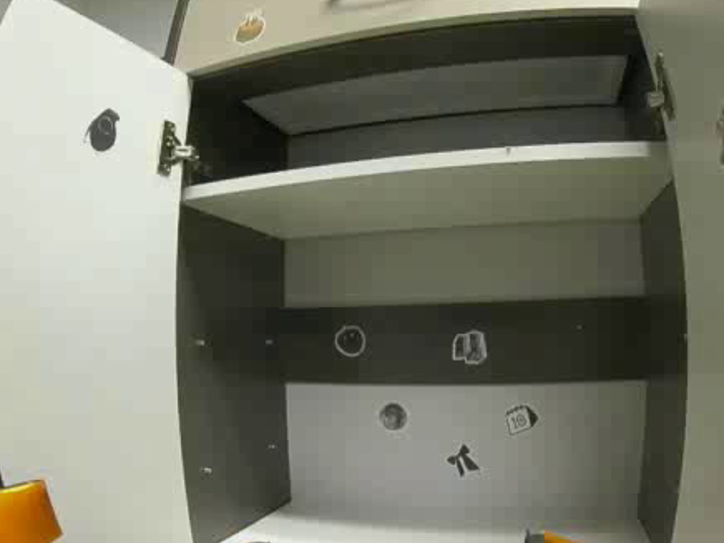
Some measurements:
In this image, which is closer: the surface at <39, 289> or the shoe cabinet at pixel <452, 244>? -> the surface at <39, 289>
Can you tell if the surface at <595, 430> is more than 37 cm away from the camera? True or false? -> true
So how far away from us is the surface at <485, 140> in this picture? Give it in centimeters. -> 72.7 cm
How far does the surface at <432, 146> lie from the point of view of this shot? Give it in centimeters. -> 75.2 cm
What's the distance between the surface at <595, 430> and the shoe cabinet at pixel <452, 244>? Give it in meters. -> 0.342 m
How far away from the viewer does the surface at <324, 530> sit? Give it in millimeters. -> 590 mm
